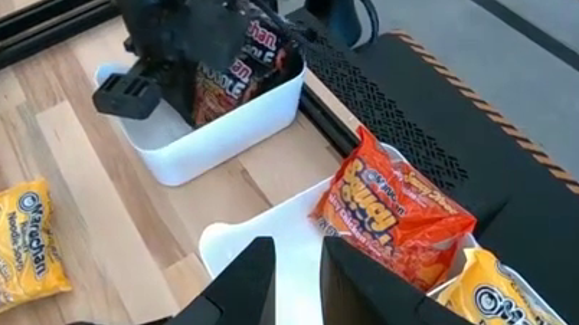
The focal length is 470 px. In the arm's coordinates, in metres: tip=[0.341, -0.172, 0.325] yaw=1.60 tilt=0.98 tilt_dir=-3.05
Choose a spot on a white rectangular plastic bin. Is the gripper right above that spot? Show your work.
White rectangular plastic bin: pixel (206, 131)
Where the gripper would land: below the image
Gap right in the image ≈ -0.080 m
Gap up in the image ≈ 0.257 m
Image right, in the arm's axes = (cos(yaw), sin(yaw)) = (cos(1.60), sin(1.60)) = (-0.029, 1.000)
Image up, in the arm's axes = (-sin(yaw), cos(yaw)) = (-1.000, -0.029)
Move = gap right × image right + gap up × image up = -0.080 × (-0.029, 1.000) + 0.257 × (-1.000, -0.029) = (-0.255, -0.087) m
New position = tip + move = (0.341, -0.172) + (-0.255, -0.087) = (0.086, -0.259) m
Distance to move = √((-0.255)² + (-0.087)²) = 0.269 m
Lined up (within 0.02 m)? 0.269 ≥ 0.02, so no
